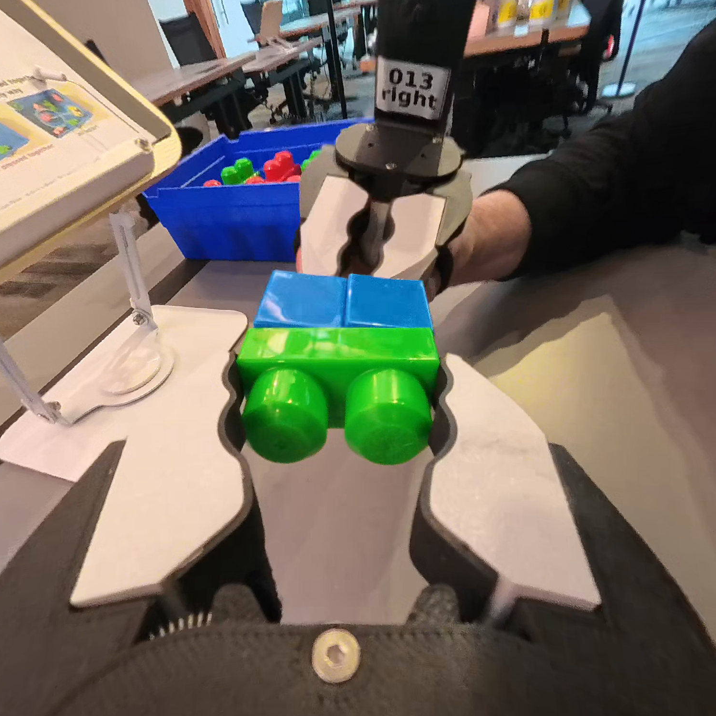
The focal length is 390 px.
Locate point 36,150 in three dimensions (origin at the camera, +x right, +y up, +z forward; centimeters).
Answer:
(-22.9, 14.5, 27.5)

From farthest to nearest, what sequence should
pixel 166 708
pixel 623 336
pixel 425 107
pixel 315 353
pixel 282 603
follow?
pixel 623 336 > pixel 425 107 > pixel 282 603 > pixel 315 353 > pixel 166 708

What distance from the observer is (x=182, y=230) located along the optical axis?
1.707ft

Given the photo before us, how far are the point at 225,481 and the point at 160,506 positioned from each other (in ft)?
0.04

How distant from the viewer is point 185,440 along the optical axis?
85 mm

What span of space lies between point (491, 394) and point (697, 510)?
213mm

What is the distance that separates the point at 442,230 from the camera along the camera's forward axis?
0.20 metres

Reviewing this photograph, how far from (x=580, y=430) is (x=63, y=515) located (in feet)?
0.97

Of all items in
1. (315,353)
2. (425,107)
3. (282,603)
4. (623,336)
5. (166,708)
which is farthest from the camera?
(623,336)

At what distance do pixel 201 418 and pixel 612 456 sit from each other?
26.7 centimetres

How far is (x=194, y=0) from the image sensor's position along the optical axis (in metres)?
3.51

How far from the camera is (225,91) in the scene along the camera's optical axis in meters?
2.52

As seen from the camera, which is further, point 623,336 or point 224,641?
point 623,336

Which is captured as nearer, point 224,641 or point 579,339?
point 224,641

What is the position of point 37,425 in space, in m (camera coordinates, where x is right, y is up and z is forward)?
(-0.301, -0.064, 0.343)

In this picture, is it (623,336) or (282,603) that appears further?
(623,336)

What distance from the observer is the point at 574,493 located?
0.250ft

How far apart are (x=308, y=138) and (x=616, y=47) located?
266.4 cm

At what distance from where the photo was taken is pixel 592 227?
0.37 m

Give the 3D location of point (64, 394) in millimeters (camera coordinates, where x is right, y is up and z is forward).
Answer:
(-293, -38, 369)

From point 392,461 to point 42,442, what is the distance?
36.1 centimetres

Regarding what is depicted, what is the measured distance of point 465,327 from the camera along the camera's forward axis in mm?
370

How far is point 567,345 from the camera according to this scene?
33.6cm
